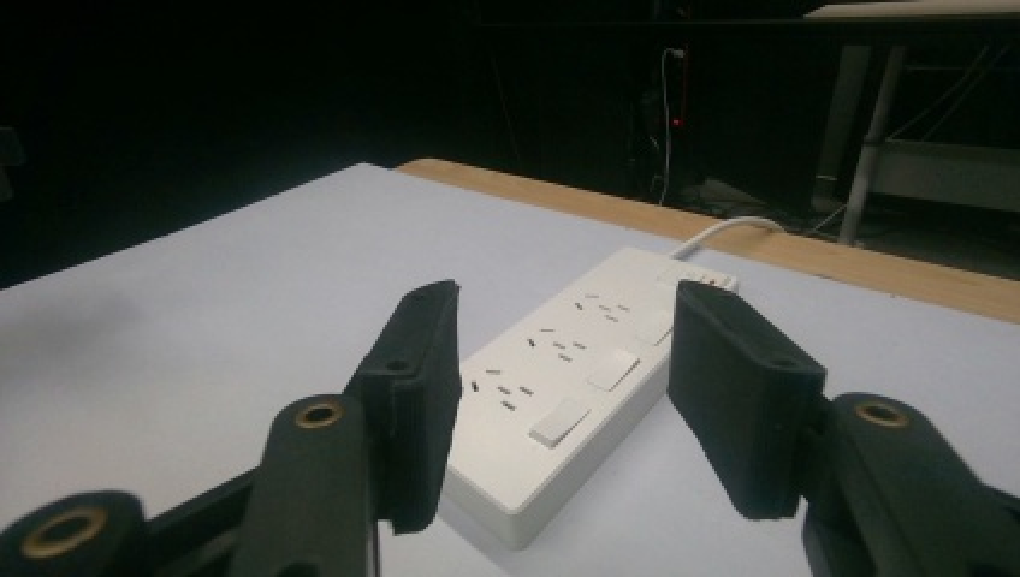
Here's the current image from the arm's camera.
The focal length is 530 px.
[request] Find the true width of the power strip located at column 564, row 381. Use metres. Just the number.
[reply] 0.088
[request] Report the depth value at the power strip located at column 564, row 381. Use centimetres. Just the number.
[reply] 26.4
